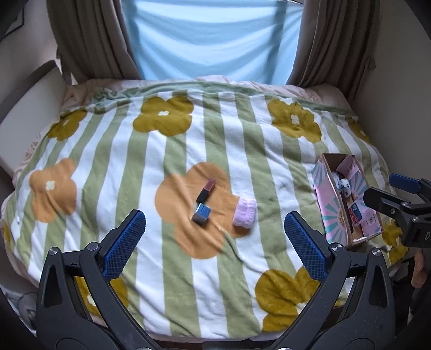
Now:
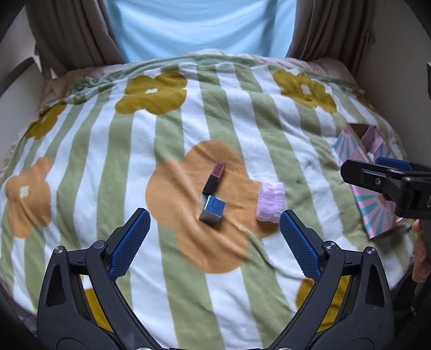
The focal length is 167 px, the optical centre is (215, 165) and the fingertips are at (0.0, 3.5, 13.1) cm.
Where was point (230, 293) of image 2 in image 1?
[206, 274]
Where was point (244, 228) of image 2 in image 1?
[222, 229]
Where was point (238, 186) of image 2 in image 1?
[223, 198]
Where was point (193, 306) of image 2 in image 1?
[179, 280]
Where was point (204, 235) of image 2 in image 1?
[194, 231]
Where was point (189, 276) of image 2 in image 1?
[180, 258]
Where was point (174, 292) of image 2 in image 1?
[168, 269]
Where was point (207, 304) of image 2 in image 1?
[189, 279]
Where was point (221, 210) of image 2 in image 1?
[207, 214]
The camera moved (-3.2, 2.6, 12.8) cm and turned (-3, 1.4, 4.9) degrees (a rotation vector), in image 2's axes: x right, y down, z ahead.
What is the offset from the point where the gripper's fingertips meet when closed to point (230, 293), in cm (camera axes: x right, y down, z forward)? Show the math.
Same point in image 1: (206, 274)
Lens distortion: too large to triangulate
Depth by eye ≈ 21.7 cm
Right of the camera ≈ 2.4 cm
Down from the camera ≈ 21.6 cm
Offset = (right, down, depth) - fingertips = (2.4, 21.6, 21.7) - (0.0, 3.5, 13.1) = (2.4, 18.1, 8.6) cm
Would closing now pinch that exact spot? no
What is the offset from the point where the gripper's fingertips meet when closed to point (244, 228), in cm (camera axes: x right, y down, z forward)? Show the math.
Same point in image 1: (222, 229)
Lens distortion: small
Without the rotation = (222, 229) rotated by (3, -1.4, -4.9) degrees = (223, 218)
Parallax in x = 223 - 244 = -21 px
Pixels from centre = 223 - 215 = 8 px
Depth = (focal length * move right - pixels from centre * move ahead) / parallax = (167 * (-3.2) - 8 * 12.8) / (-21) = (-534.4 - 102.4) / (-21) = -636.8 / (-21) = 30.3 cm
Right of the camera ≈ 5.5 cm
Down from the camera ≈ 12.4 cm
Offset = (right, down, depth) - fingertips = (5.5, 12.4, 30.3) - (0.0, 3.5, 13.1) = (5.5, 8.9, 17.2) cm
Would closing now pinch that exact spot? no
